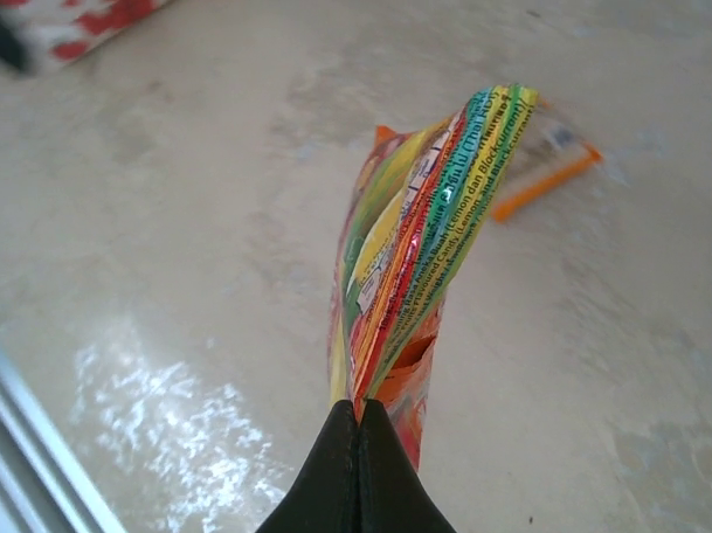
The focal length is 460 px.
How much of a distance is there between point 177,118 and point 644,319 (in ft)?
1.379

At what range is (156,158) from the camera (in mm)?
408

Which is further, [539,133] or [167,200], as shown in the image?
[167,200]

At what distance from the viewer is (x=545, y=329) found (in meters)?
0.346

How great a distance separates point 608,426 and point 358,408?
0.311 metres

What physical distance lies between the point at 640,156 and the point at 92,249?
461mm

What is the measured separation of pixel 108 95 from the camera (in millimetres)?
426

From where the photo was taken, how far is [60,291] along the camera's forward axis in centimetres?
39.2

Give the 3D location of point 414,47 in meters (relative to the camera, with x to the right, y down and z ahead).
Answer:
(0.051, -0.193, 0.404)

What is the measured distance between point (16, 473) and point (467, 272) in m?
0.395

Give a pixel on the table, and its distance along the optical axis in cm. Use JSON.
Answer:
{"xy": [158, 225], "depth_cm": 39.5}

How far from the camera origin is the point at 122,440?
361 millimetres

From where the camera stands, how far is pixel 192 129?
410 millimetres

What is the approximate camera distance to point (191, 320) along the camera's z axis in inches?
14.76

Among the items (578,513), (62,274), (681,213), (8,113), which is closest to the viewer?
(578,513)

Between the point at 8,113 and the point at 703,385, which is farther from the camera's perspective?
the point at 8,113

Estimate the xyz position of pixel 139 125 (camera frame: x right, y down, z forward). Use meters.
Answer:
(-0.197, -0.128, 0.416)

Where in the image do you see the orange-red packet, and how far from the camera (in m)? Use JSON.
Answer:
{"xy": [408, 271], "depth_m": 0.092}

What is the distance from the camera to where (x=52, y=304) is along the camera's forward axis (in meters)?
0.390
